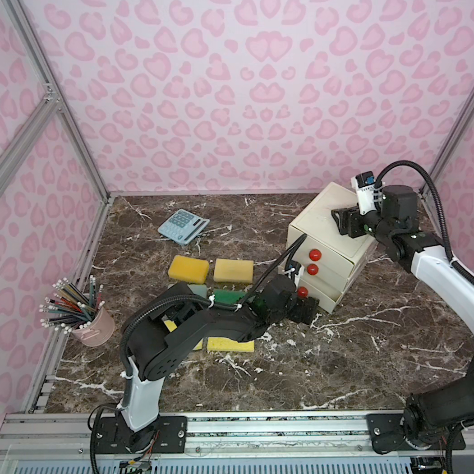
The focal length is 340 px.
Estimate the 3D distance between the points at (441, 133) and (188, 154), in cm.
83.0
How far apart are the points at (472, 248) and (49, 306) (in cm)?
118.4
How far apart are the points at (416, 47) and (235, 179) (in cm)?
67.2
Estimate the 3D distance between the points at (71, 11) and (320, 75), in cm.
65.6
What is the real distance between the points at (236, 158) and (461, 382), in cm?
87.0
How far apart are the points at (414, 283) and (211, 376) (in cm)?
63.4
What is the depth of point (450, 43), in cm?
88.1
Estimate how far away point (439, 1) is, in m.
0.808
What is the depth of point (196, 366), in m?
0.848
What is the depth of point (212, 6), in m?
0.823
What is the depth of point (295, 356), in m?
0.863
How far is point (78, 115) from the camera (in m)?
1.026
